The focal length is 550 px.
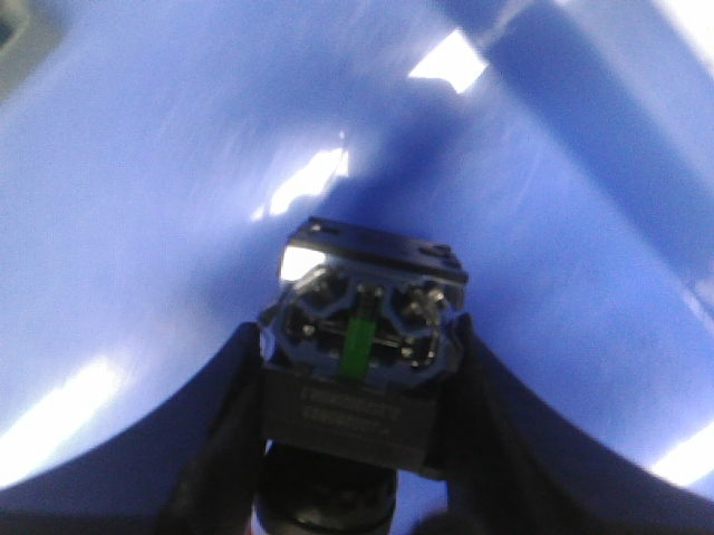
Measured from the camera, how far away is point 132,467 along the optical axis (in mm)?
67

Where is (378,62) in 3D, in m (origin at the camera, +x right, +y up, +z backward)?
(0.005, 0.044, -0.135)

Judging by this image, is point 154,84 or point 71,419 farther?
point 71,419

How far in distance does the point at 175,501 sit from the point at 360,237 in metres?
0.070

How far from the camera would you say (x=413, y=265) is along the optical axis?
0.349 feet

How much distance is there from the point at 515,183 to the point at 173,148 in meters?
0.089

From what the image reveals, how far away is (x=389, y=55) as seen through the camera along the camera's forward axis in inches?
5.28

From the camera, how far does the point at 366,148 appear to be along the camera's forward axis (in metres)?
0.140

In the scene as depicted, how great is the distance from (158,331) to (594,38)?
13.0 centimetres

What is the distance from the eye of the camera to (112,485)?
0.062 m

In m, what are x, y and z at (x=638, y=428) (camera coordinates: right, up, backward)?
(0.077, -0.051, -0.152)

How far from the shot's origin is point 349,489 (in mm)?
112

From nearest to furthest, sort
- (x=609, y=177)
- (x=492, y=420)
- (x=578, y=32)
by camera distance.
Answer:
(x=492, y=420) → (x=578, y=32) → (x=609, y=177)

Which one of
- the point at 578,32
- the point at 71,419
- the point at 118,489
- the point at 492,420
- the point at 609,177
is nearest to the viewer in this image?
the point at 118,489

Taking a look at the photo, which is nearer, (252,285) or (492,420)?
(492,420)

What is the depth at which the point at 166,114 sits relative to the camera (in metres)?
0.141

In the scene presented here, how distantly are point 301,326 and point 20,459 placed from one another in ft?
0.396

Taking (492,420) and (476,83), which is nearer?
(492,420)

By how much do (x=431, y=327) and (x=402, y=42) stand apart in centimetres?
7.1

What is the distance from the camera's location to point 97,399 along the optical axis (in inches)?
6.34

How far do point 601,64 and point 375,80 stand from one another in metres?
0.052

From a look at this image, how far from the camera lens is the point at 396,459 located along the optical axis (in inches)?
4.25

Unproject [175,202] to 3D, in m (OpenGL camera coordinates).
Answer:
(-0.049, 0.011, -0.146)
